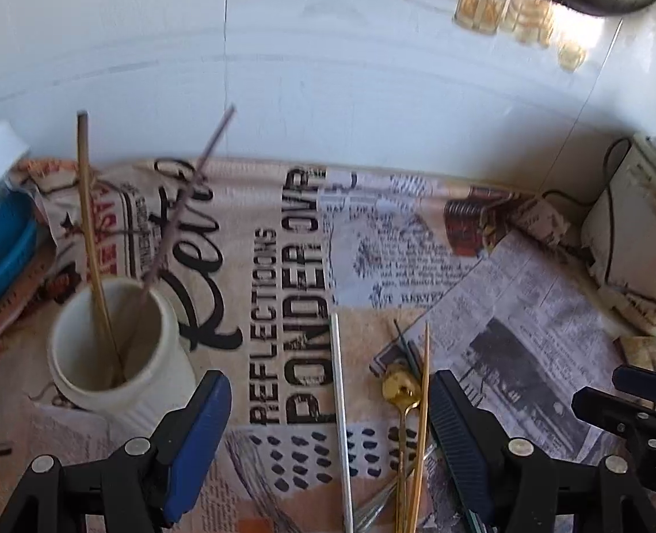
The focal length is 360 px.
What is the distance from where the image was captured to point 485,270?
0.386 metres

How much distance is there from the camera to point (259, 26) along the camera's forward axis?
0.883ft

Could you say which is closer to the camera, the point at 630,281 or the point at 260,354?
the point at 260,354

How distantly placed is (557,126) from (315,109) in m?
0.313

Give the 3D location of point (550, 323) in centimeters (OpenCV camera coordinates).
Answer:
(25.7, 6.2, 34.7)

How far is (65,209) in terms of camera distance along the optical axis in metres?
0.327

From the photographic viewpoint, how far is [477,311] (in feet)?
1.125

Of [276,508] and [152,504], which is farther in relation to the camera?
[276,508]

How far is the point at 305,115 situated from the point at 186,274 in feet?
0.666

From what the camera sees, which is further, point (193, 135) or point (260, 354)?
point (193, 135)

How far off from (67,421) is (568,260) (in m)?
0.622

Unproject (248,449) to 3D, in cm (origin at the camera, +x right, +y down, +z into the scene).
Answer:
(-5.9, 13.4, 23.2)

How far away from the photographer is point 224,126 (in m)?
0.347

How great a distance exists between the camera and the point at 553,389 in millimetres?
291

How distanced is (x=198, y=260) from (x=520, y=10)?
429 millimetres

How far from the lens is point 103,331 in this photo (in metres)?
0.201

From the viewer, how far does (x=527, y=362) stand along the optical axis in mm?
307
